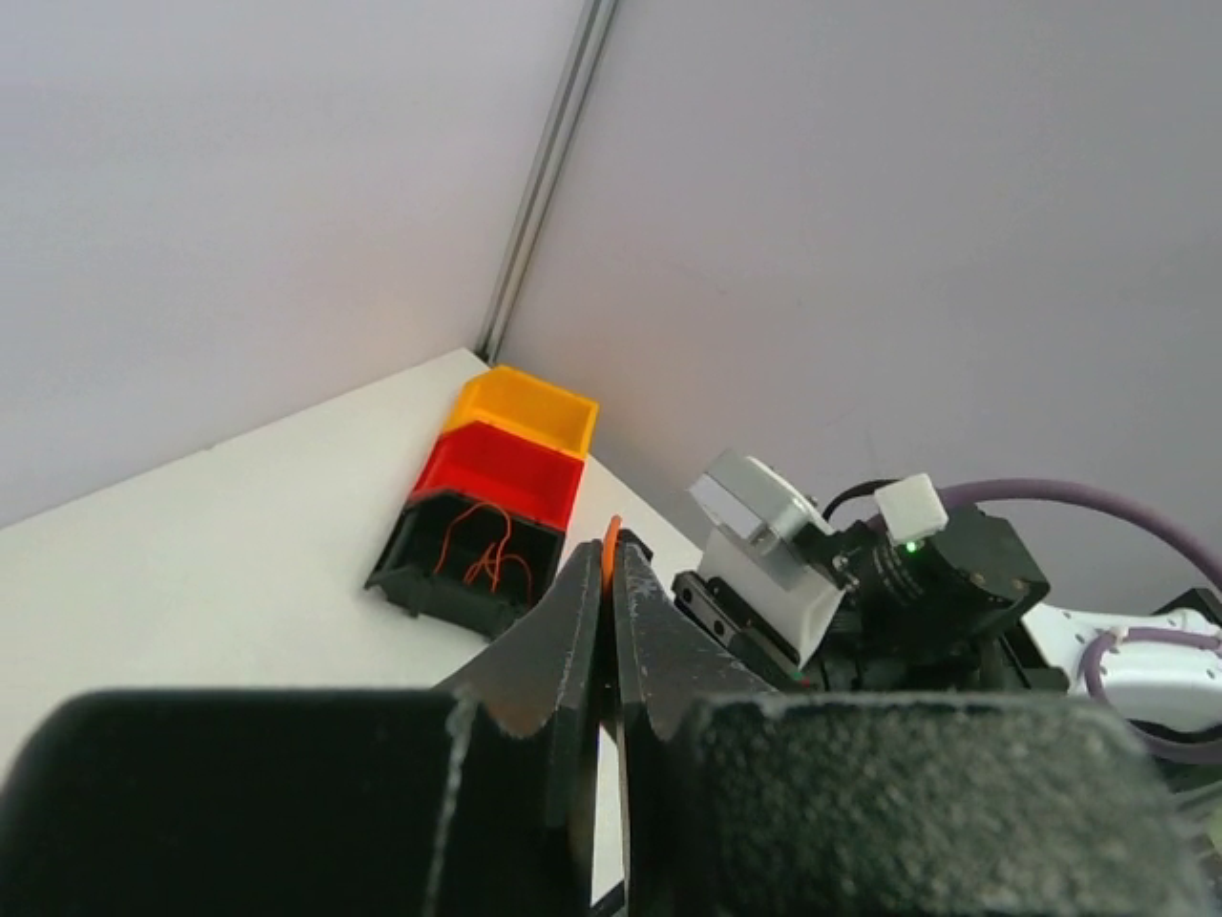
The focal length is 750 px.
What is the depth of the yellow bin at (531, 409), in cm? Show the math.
Real size: about 17.9 cm
Edges: (460, 395), (595, 423)
Size in pixels = sqrt((595 - 460)^2 + (423 - 395)^2) = 138 px
Depth = focal length * real size / size in pixels = 750 * 17.9 / 138 = 97.3 cm
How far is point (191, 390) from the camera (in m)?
0.753
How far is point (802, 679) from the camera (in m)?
0.292
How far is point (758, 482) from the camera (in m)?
0.266
